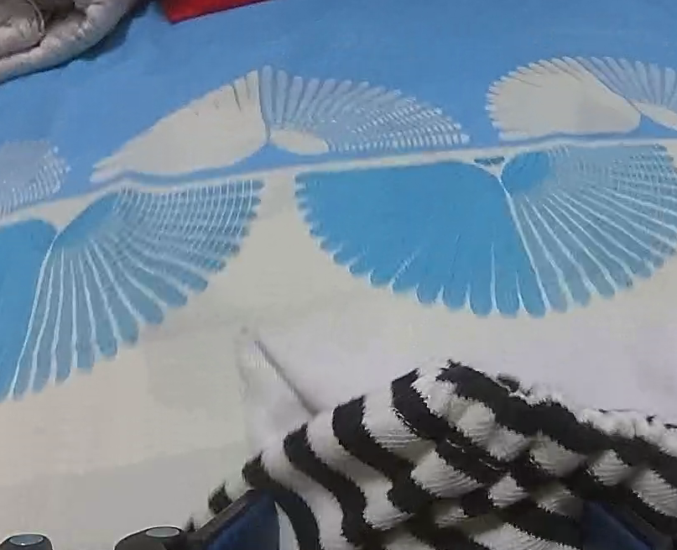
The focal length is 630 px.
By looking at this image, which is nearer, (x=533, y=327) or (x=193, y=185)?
(x=533, y=327)

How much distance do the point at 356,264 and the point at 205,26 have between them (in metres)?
0.462

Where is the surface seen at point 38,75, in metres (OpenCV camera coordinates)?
(-0.361, -0.241, 0.658)

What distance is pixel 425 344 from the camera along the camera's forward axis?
0.302 m

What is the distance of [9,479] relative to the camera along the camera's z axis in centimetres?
27.1

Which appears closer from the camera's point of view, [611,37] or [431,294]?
[431,294]

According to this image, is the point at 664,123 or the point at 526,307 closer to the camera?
the point at 526,307

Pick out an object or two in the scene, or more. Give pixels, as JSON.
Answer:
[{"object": "black-and-white striped garment", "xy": [617, 488]}]

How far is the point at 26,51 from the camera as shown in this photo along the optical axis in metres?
0.665

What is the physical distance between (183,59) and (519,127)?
0.356 m

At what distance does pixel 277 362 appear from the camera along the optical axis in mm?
303

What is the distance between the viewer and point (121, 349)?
32.4 centimetres

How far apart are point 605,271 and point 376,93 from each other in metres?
0.258

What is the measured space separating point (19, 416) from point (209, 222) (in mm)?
168

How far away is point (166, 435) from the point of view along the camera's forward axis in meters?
0.282

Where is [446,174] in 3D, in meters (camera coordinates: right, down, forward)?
(0.071, -0.068, 0.412)

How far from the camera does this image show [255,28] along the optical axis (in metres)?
0.651

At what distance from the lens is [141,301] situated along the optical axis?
0.348m
